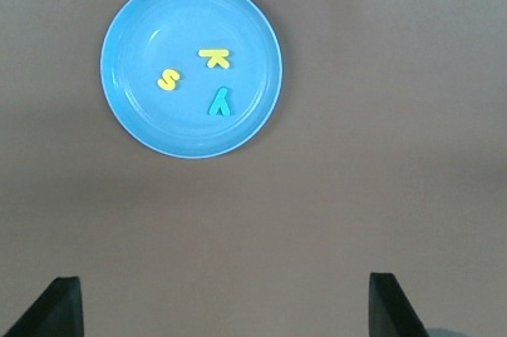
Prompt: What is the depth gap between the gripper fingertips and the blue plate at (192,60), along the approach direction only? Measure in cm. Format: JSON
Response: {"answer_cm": 39.2}

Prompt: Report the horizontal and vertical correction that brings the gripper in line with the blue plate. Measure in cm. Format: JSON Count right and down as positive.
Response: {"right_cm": -6.5, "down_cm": -7.3}

